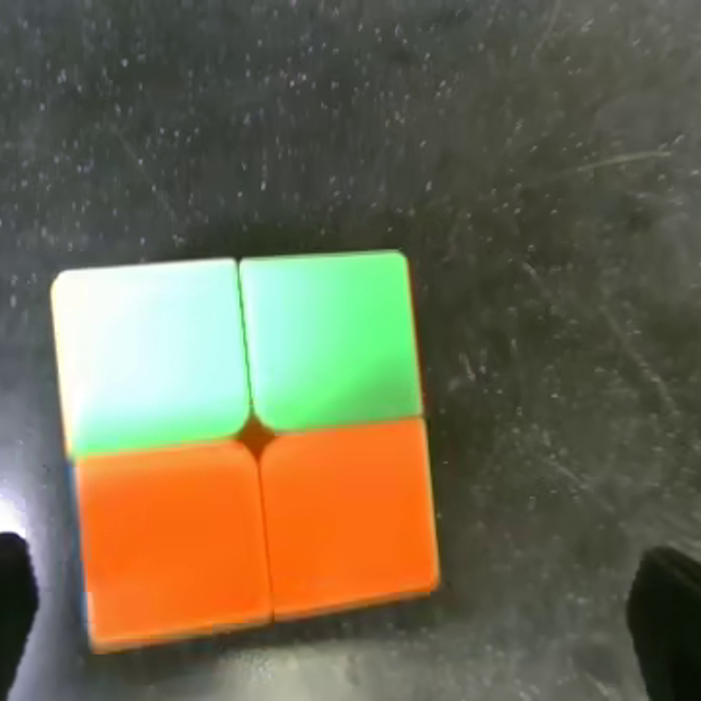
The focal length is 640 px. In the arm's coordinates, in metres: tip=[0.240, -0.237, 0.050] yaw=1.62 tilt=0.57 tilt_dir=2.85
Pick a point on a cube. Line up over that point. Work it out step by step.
Cube: pixel (244, 446)
Where the gripper would land: (335, 552)
Gap right in the image ≈ -0.015 m
Gap up in the image ≈ 0.017 m
Image right, in the arm's axes = (cos(yaw), sin(yaw)) = (cos(1.62), sin(1.62)) = (-0.049, 0.999)
Image up, in the arm's axes = (-sin(yaw), cos(yaw)) = (-0.999, -0.049)
Move = gap right * image right + gap up * image up = -0.015 * (-0.049, 0.999) + 0.017 * (-0.999, -0.049) = (-0.016, -0.016) m
Target = tip + move = (0.240, -0.237) + (-0.016, -0.016) = (0.224, -0.253) m
Length of the move = sqrt((-0.016)^2 + (-0.016)^2) = 0.023 m
Lined up to begin with (within 0.02 m)? 0.023 >= 0.02, so no
